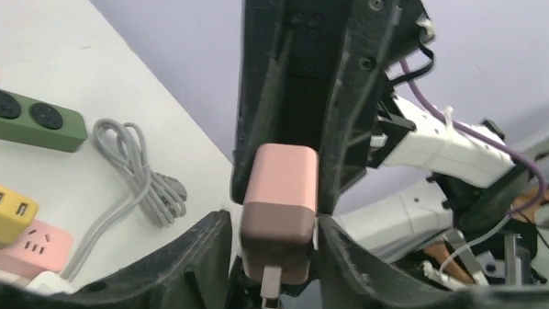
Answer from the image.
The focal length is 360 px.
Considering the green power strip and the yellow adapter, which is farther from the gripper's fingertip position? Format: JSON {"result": "green power strip"}
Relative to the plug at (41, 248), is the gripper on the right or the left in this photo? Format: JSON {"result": "right"}
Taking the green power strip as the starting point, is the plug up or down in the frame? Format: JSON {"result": "down"}
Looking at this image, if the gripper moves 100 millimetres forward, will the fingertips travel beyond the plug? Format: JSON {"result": true}
